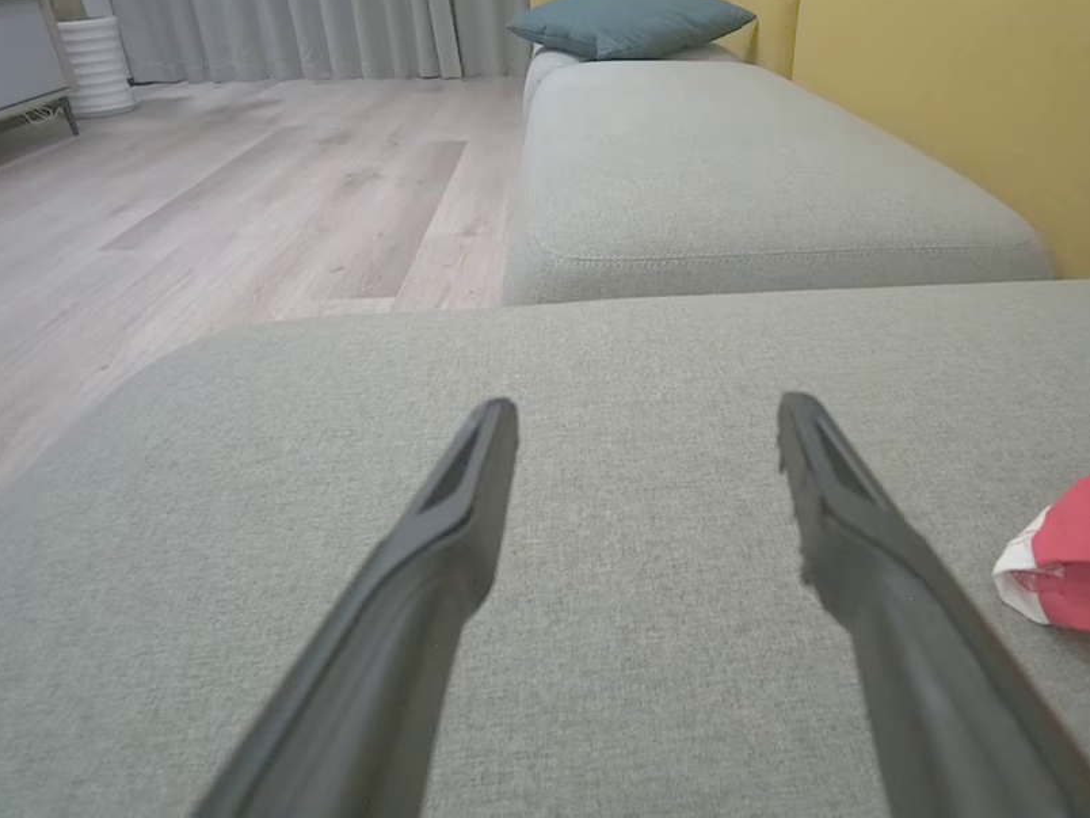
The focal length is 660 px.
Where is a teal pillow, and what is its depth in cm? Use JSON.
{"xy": [640, 19], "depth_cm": 157.3}
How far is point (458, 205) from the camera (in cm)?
172.3
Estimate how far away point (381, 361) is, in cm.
38.5
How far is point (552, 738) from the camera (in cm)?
19.6
